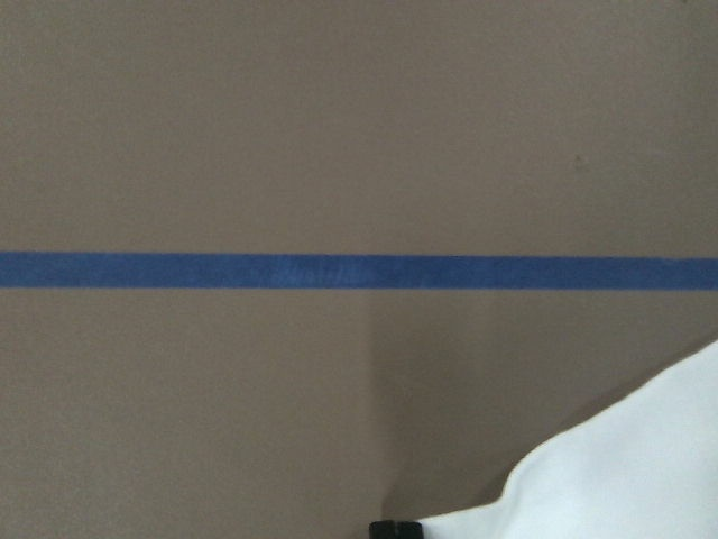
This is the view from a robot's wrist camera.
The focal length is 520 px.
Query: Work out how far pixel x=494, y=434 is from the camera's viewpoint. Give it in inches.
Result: 6.3 in from the camera.
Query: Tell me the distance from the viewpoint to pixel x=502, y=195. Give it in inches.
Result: That's 6.2 in.
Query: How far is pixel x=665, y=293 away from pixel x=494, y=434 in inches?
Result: Roughly 2.7 in.
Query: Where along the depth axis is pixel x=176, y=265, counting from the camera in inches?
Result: Approximately 6.0 in.
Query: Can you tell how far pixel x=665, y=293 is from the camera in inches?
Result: 6.4 in.
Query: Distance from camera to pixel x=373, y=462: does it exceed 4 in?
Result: yes
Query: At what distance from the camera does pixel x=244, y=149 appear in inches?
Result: Around 6.0 in.
